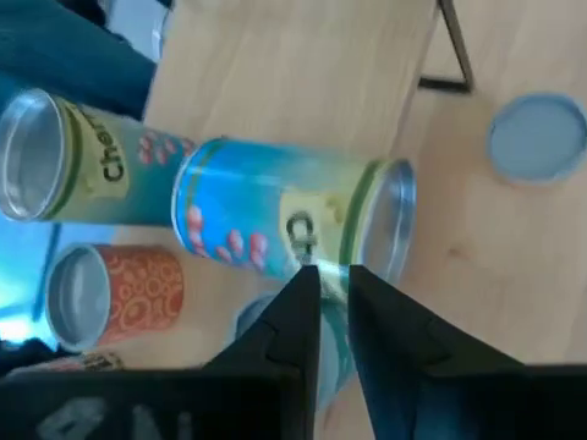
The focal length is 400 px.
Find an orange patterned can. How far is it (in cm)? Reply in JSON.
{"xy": [113, 282], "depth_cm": 22.4}
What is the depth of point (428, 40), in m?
0.203
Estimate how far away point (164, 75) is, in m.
0.294
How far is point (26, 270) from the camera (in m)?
1.899
